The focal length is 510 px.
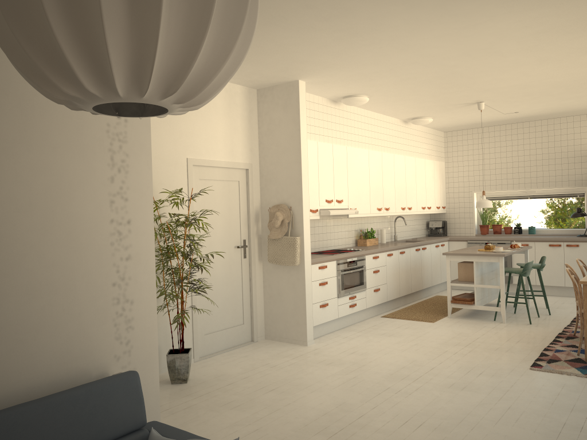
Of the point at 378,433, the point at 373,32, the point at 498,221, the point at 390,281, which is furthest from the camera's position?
the point at 498,221

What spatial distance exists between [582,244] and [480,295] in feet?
7.67

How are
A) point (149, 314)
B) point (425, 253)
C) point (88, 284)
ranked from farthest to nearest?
point (425, 253)
point (149, 314)
point (88, 284)

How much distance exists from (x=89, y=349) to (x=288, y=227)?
350cm

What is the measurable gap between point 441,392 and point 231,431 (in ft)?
5.55

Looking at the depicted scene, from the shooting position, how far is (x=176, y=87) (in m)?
0.96

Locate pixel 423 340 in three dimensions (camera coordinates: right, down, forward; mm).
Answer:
(1439, 1373, 5611)

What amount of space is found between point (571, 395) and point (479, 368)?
2.72 ft

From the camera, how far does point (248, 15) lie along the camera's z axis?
3.50ft

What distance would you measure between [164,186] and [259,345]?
208cm

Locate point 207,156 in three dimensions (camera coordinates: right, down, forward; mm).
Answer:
(-887, -623, 5261)

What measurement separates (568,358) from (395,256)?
297 centimetres

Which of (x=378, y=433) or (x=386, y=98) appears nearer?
(x=378, y=433)

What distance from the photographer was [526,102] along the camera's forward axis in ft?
23.3

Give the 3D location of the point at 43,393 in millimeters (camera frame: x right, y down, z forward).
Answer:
(-1046, 743, 2125)

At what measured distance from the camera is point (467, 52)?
4.74 meters

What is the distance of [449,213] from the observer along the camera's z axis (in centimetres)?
961

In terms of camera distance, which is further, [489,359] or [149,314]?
[489,359]

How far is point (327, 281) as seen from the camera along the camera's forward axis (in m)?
5.96

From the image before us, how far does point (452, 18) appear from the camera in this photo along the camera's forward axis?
3.88 meters

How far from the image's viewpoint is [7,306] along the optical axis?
2020 millimetres

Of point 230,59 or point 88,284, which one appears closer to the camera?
point 230,59

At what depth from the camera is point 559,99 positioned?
702 cm
